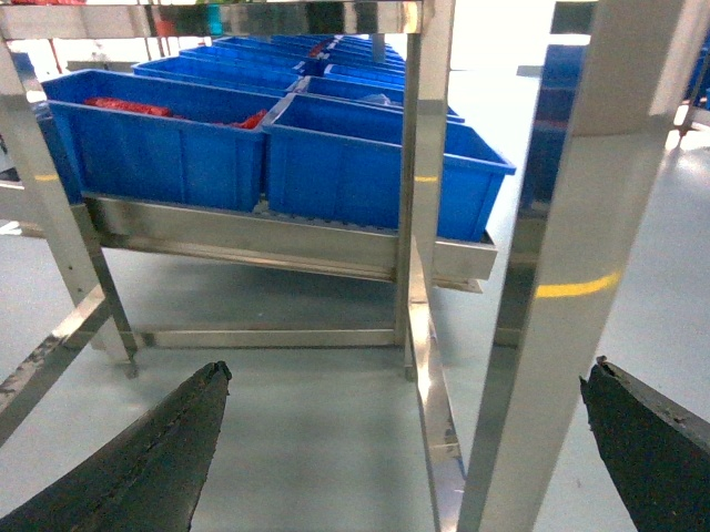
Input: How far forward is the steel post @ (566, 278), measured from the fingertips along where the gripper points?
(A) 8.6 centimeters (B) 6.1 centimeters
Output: (A)
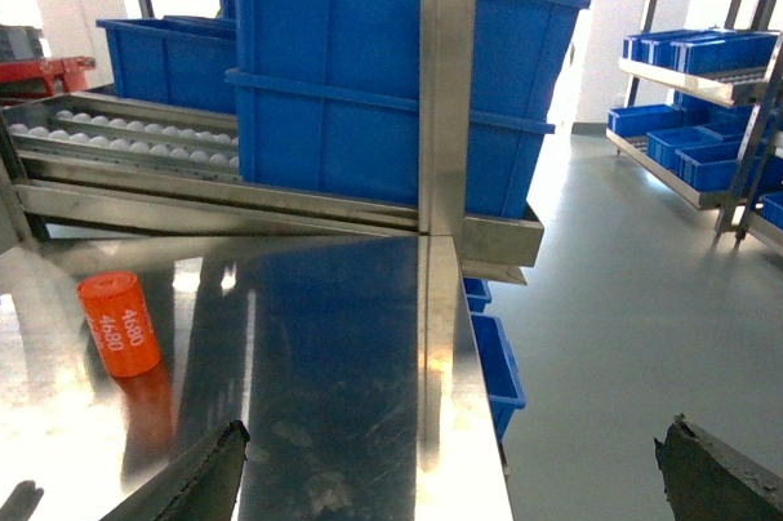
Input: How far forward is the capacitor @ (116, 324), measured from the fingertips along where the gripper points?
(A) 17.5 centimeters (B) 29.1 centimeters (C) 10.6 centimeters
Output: (B)
